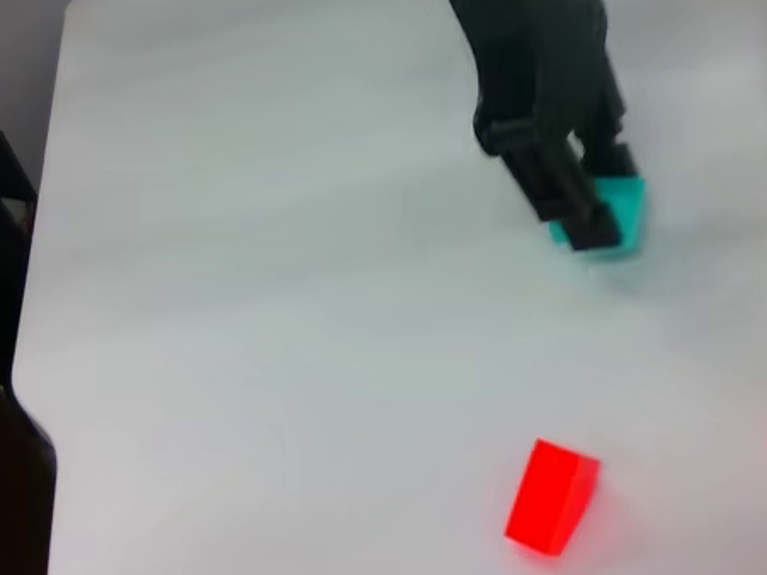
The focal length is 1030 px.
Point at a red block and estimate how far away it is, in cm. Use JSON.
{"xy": [562, 477], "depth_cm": 31.7}
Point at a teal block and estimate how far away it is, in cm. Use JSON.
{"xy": [626, 193], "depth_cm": 39.9}
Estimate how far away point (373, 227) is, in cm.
45.7
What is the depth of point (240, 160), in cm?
52.2
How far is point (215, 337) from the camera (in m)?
0.428
